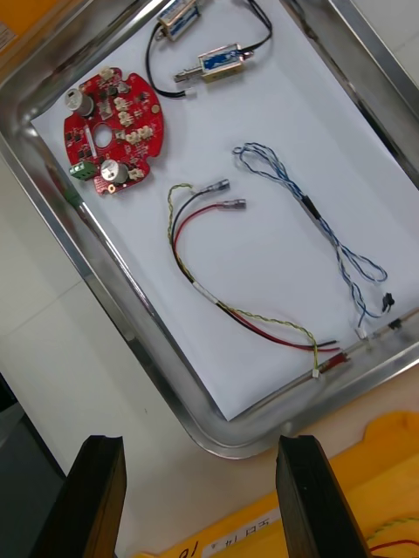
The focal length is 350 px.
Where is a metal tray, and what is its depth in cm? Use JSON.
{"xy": [390, 101], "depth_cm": 22.4}
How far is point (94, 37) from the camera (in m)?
0.266
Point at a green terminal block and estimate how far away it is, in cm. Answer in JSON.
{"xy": [83, 169], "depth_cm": 26.9}
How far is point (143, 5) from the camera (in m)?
0.262
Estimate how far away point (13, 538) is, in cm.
32.1
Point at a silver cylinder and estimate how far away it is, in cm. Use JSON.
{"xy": [78, 101], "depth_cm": 25.7}
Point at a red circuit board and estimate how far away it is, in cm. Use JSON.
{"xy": [141, 103], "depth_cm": 25.6}
